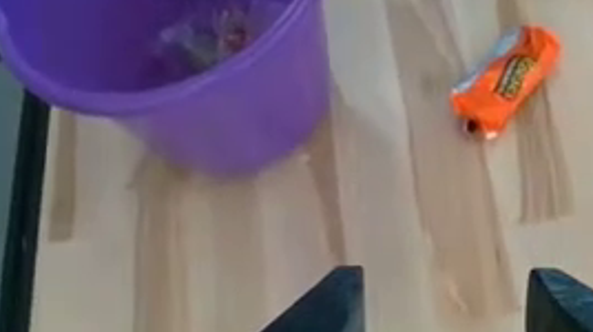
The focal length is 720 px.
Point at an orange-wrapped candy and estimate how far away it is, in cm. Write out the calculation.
Location: (492, 91)
Endpoints: (487, 59), (525, 96)
Size in the image = sqrt((525 - 487)^2 + (96 - 59)^2) = 53 px
Real size: about 3.2 cm
Distance = focal length * real size / size in the image = 720 * 3.2 / 53 = 43.5 cm
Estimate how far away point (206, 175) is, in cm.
43.5
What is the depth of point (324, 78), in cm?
41.6
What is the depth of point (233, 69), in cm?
30.1
